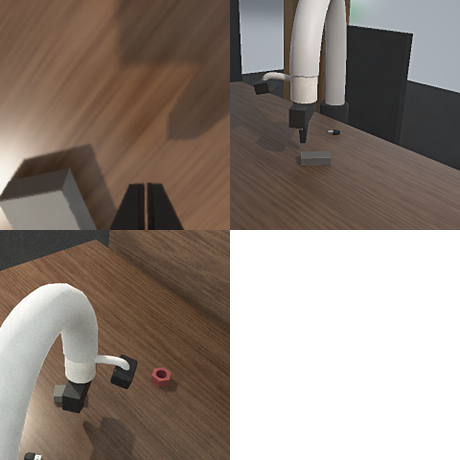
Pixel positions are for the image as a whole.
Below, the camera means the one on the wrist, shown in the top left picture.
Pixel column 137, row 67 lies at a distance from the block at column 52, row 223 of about 0.078 m.
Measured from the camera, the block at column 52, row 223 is 0.146 m away.
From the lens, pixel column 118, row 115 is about 0.144 m away.
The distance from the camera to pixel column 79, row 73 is 0.139 m.
